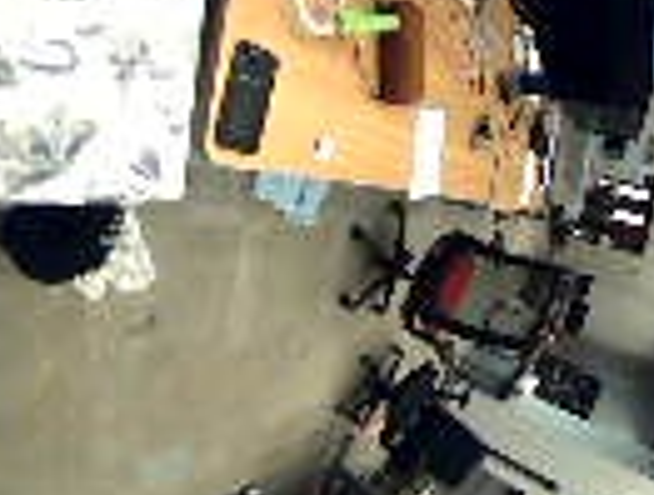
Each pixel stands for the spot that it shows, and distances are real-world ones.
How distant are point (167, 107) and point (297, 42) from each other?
27.3cm

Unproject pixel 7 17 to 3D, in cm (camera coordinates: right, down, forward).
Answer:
(-26.8, -21.0, 22.6)

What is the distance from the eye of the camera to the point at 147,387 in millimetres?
1601

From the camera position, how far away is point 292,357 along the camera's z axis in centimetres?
235.1

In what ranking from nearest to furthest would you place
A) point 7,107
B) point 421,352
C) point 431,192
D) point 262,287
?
point 7,107
point 431,192
point 262,287
point 421,352

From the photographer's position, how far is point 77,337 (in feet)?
4.142

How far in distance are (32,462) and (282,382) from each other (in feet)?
4.931

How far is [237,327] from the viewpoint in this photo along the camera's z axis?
190.5 cm

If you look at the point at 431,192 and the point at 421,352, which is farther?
the point at 421,352

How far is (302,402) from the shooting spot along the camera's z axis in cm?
265.3

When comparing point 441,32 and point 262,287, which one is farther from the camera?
point 262,287

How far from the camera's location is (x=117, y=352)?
4.657ft

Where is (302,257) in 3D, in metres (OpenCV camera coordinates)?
(-0.129, 0.054, 2.105)

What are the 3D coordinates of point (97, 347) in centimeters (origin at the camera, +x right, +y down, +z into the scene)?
(-90.0, 42.6, 134.6)

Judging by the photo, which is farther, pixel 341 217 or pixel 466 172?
pixel 341 217

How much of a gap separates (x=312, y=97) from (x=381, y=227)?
2056mm

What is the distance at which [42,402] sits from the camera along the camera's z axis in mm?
1219

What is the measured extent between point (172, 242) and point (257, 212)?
1.466ft

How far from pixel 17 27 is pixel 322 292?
2184 millimetres

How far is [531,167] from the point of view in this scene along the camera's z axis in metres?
1.921

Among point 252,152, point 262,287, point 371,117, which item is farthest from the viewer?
point 262,287

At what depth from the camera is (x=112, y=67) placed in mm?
319

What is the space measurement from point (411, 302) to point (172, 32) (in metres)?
1.876
